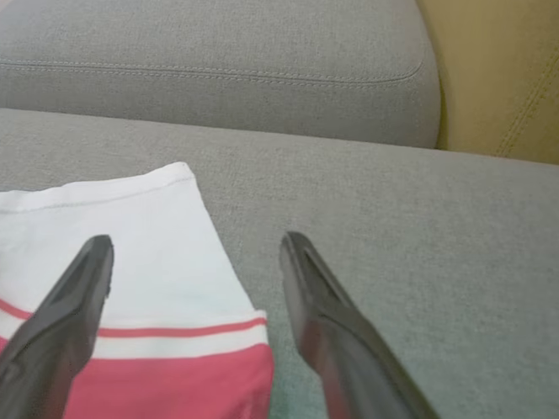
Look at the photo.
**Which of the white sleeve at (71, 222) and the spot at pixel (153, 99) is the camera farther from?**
The spot at pixel (153, 99).

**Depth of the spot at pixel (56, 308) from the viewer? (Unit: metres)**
0.076 metres.

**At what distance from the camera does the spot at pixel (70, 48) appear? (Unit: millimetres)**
418 millimetres.

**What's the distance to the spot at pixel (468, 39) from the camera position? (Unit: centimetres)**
46.1 centimetres.

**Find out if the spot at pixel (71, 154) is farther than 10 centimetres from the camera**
Yes.

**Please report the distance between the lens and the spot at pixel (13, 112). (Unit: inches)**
11.2 inches.

